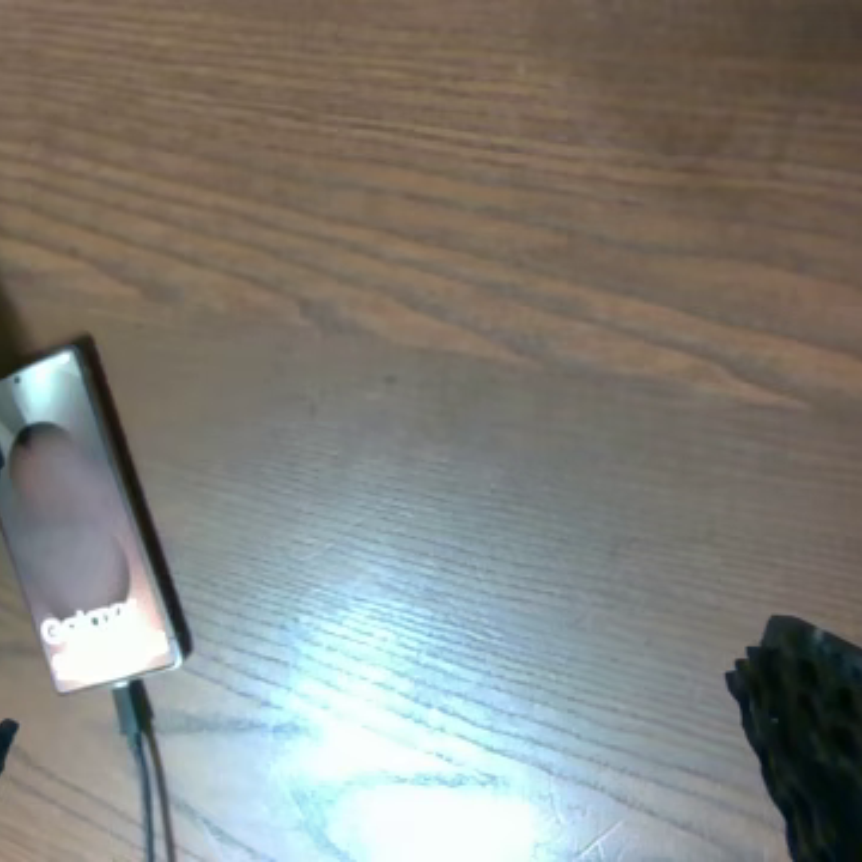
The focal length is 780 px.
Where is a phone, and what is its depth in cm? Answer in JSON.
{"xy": [85, 549], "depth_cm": 37.9}
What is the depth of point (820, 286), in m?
0.289
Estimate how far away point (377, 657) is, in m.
0.347
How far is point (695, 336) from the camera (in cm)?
30.2
